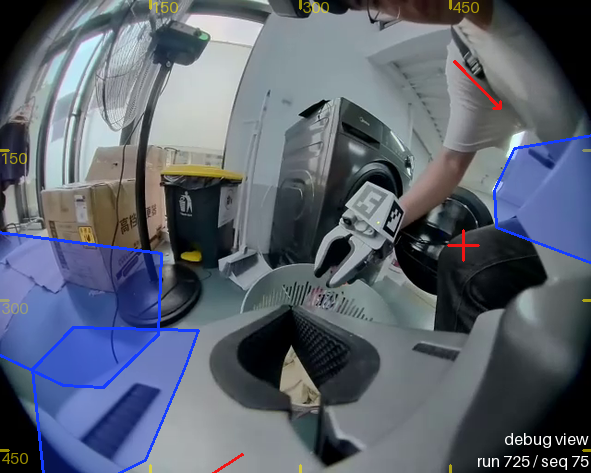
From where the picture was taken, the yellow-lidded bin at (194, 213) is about 23.7 in away.
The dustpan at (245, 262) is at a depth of 29.5 in.
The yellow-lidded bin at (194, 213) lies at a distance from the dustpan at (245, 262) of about 14.6 in.
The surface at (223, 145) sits 38.4 in from the camera.
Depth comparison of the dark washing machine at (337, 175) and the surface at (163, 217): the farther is the surface at (163, 217).
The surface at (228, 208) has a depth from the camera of 29.3 in.
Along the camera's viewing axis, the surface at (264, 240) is 36.6 in out.
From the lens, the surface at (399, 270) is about 38.5 in away.
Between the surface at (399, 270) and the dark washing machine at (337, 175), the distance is 41.2 in.
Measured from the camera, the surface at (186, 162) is 35.8 in away.
